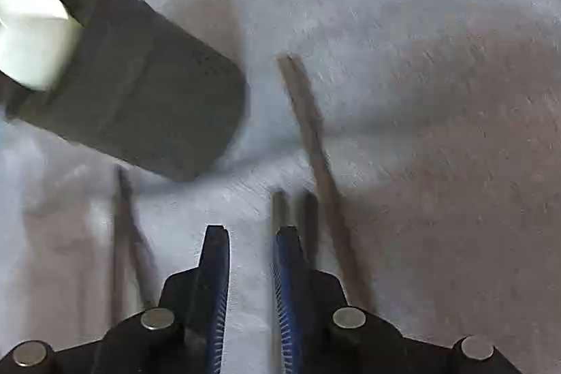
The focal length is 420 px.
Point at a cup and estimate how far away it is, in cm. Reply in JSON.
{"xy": [143, 97], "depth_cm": 17.5}
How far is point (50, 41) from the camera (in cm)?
14.2
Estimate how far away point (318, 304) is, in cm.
8.8
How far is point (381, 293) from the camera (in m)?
0.140
